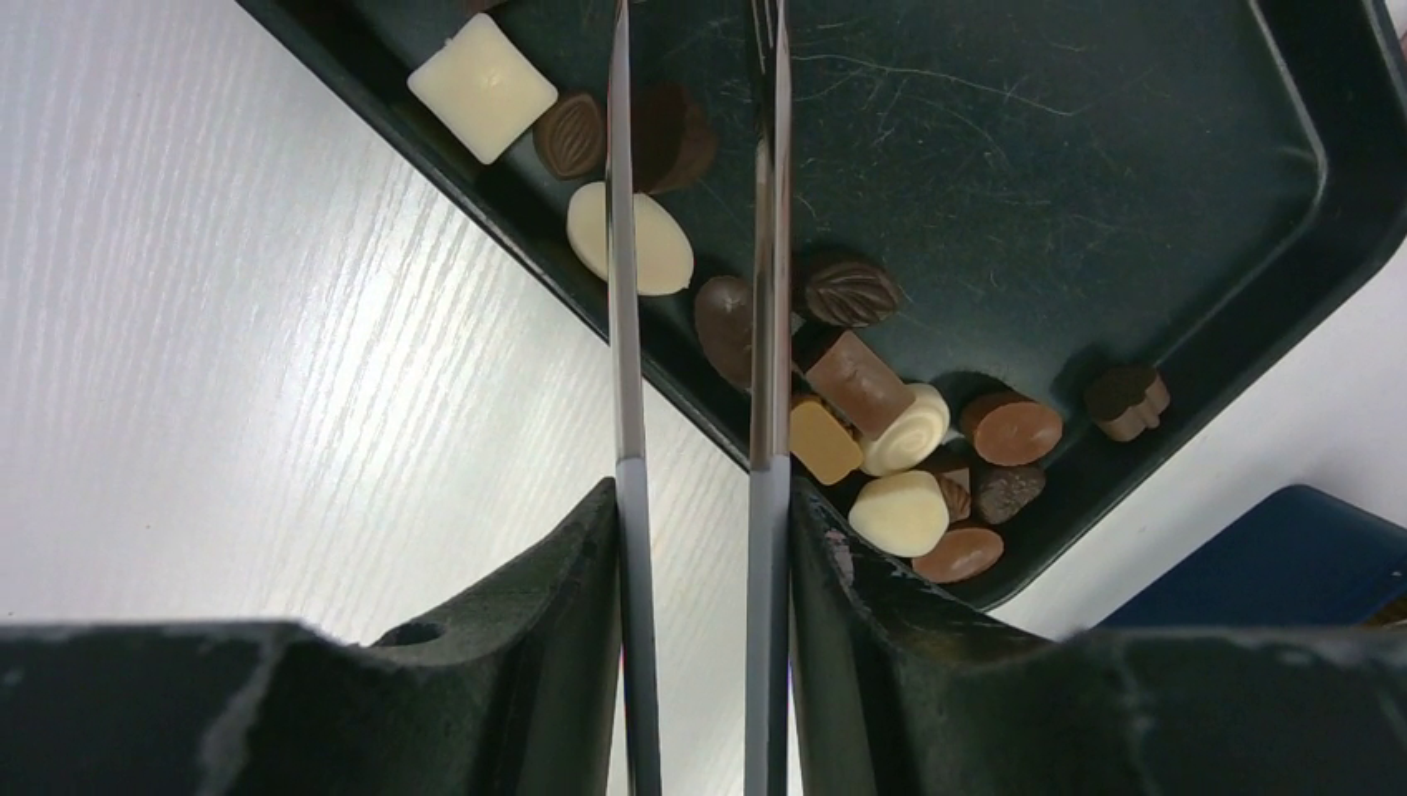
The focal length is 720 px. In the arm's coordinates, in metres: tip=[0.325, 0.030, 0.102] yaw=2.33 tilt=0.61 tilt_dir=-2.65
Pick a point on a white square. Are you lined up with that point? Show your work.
White square: pixel (477, 83)
Going straight down, the gripper lands at: (665, 398)
Gap right in the image ≈ -0.045 m
Gap up in the image ≈ 0.086 m
Image right, in the arm's axes = (cos(yaw), sin(yaw)) = (cos(2.33), sin(2.33)) = (-0.688, 0.725)
Image up, in the arm's axes = (-sin(yaw), cos(yaw)) = (-0.725, -0.688)
Move = gap right × image right + gap up × image up = -0.045 × (-0.688, 0.725) + 0.086 × (-0.725, -0.688) = (-0.031, -0.092) m
New position = tip + move = (0.325, 0.030) + (-0.031, -0.092) = (0.294, -0.062) m
Distance to move = √((-0.031)² + (-0.092)²) = 0.097 m
Lined up (within 0.02 m)? 0.097 ≥ 0.02, so no
